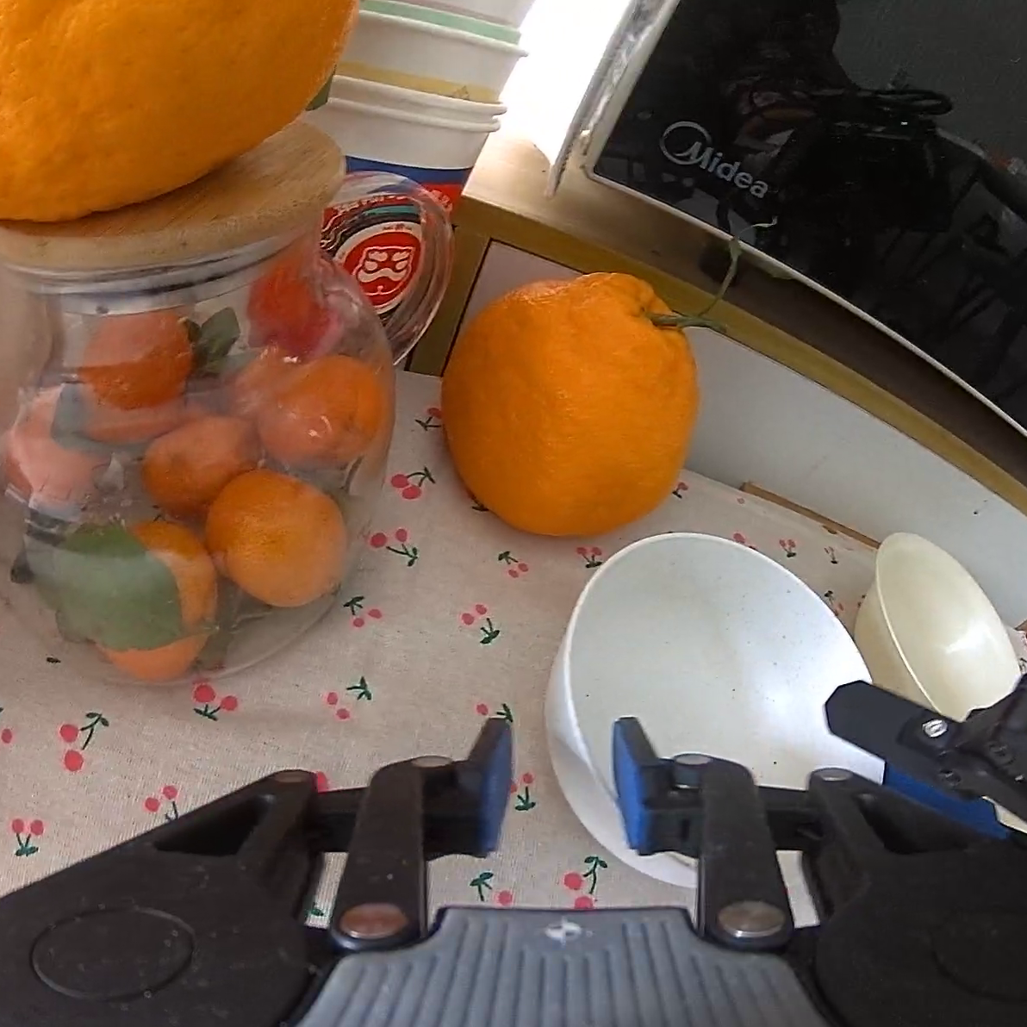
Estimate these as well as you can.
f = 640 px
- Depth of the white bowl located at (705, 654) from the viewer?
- I'd estimate 20.7 cm.
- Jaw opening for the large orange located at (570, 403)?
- Approximately 9.2 cm.
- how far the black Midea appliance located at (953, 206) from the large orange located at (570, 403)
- Best guess: 16.1 cm.
